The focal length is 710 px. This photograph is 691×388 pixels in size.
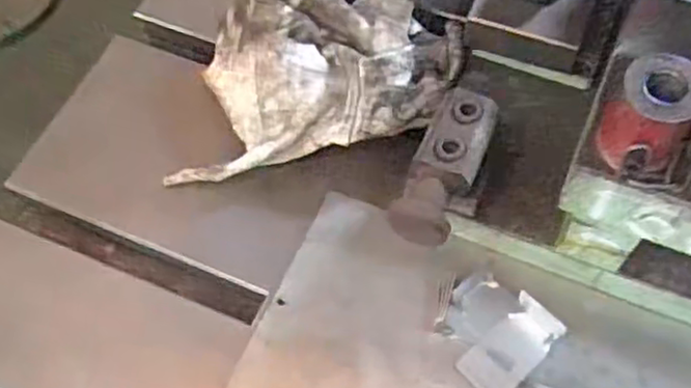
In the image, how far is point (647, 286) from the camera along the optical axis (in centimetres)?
43.4

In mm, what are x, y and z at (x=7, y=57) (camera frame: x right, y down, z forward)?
(-835, -336, 1808)

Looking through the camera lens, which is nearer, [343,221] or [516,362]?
[516,362]

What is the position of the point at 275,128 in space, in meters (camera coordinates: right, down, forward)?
(-0.049, -0.046, 0.506)

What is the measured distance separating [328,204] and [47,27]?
1.615 m

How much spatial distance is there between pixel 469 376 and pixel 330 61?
0.237 m

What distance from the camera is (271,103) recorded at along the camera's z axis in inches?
20.07

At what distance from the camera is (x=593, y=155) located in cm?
36.4

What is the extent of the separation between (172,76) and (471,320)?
11.10 inches

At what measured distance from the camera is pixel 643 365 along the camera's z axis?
1.422ft

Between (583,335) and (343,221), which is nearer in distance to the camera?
(583,335)

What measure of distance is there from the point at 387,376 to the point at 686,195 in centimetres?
20.6

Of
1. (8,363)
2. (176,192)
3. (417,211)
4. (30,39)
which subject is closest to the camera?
(417,211)

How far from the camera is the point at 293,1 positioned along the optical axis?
1.715ft

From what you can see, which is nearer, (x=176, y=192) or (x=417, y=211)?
(x=417, y=211)

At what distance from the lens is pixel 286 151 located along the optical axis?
504 millimetres

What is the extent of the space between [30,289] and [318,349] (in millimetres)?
201

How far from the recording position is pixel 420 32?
0.575m

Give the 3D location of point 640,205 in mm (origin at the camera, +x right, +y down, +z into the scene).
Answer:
(156, 6, 366)

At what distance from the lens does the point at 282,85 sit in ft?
1.660

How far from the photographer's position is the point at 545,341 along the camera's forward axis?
1.441 feet

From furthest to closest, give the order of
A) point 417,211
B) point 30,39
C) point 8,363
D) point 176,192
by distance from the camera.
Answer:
1. point 30,39
2. point 176,192
3. point 8,363
4. point 417,211

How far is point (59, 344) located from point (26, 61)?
1.548 metres
